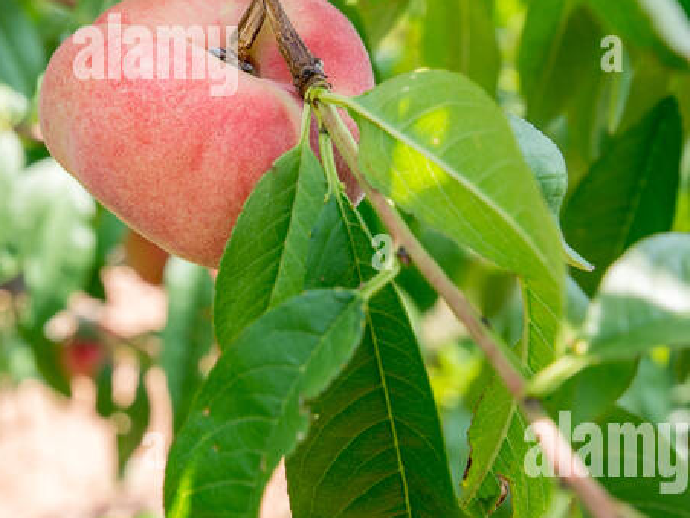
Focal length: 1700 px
(1) Let me know the depth of the point at (321, 233). Measure in centimeters.
Solution: 38.0 centimetres
(2) Can you tell how much farther the camera is from the point at (600, 203) than from the point at (481, 182)? Measure in centimeters.
Solution: 19.0 centimetres
(3) Please determine how far apart the pink peach at (187, 103) and the point at (600, 203) are. Measure in centimeters.
Solution: 18.8 centimetres
(4) Find the depth of the point at (428, 112). Measure in centimeters.
Solution: 35.0 centimetres
